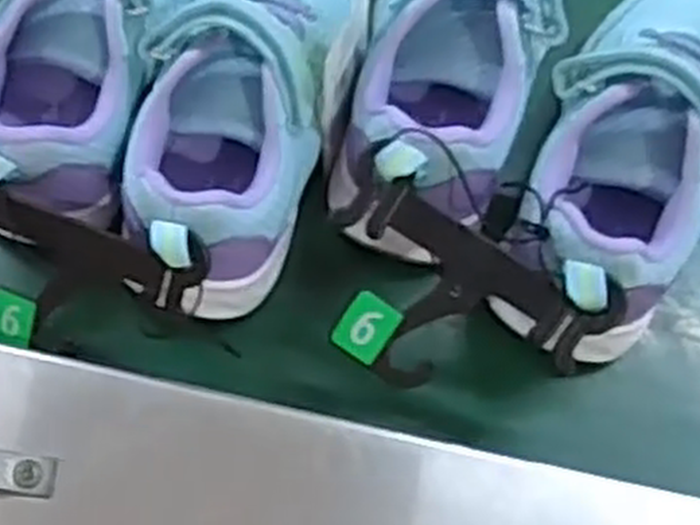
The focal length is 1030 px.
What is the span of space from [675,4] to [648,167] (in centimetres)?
8.1

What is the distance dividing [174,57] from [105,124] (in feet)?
0.118

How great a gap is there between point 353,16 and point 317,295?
0.113 m

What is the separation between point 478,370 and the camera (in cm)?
41.8

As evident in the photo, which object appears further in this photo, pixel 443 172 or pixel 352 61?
pixel 352 61

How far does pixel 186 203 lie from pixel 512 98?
0.134 m

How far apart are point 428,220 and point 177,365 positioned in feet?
0.360

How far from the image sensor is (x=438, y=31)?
0.436 meters

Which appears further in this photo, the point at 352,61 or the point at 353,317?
the point at 352,61

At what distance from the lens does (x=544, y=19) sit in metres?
0.411

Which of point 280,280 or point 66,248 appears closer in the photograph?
point 66,248

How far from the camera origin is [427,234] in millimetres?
379

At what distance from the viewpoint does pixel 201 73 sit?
1.340ft

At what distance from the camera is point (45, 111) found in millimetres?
422

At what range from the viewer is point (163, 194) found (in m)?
0.355

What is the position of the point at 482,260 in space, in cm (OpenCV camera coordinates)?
(4.7, 0.0, 37.9)

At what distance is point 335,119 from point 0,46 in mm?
134

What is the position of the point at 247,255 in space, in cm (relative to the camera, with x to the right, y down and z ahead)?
(-4.0, -0.3, 39.4)

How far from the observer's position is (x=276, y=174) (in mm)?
384

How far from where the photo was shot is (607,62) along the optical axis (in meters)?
0.399

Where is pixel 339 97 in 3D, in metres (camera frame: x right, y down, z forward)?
(-0.005, -0.065, 0.419)
